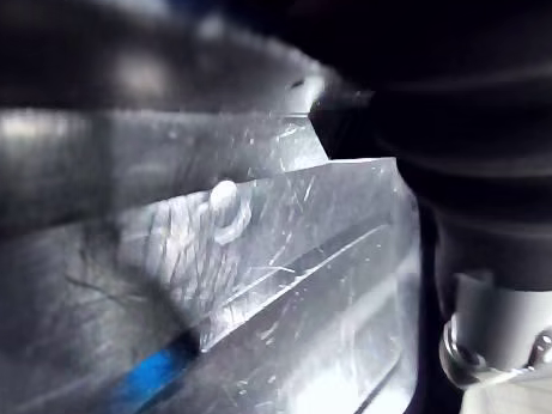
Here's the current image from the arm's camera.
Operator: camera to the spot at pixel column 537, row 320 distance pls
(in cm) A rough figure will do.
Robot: 7 centimeters
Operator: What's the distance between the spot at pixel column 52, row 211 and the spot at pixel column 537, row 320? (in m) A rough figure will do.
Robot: 0.10 meters
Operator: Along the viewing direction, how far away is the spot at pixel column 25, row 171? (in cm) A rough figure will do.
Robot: 7 centimeters
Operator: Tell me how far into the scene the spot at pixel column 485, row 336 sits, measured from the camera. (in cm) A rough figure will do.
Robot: 8 centimeters
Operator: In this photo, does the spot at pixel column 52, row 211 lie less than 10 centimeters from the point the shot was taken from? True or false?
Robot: True
